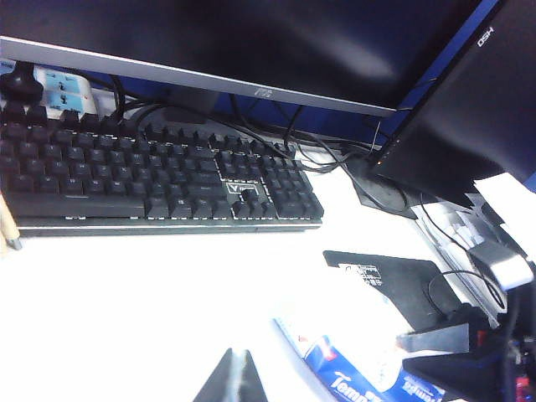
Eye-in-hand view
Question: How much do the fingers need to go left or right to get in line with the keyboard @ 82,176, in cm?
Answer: 17.1 centimetres to the left

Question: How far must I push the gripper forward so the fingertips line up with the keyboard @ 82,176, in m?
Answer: 0.254 metres

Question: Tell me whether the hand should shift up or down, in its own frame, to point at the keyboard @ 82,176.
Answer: down

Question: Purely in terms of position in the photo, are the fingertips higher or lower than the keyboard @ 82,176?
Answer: lower

